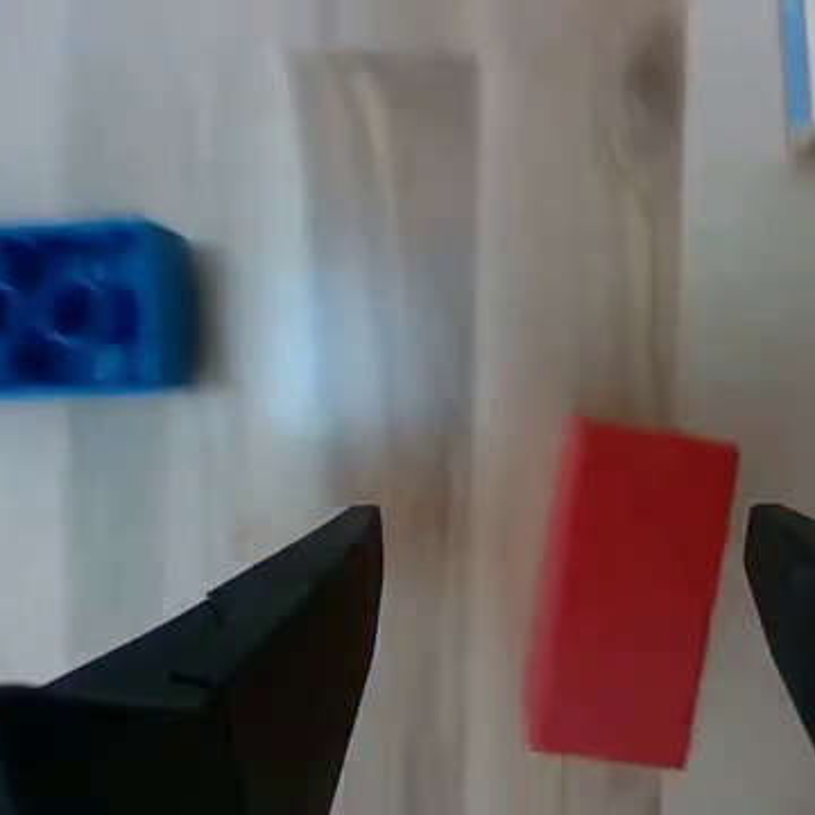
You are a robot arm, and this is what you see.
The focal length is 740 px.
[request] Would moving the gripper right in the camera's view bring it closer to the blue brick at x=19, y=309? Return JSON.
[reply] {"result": "no"}
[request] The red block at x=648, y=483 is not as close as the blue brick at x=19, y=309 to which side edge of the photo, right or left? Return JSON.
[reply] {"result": "left"}
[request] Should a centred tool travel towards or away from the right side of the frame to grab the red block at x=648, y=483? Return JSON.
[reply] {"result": "towards"}
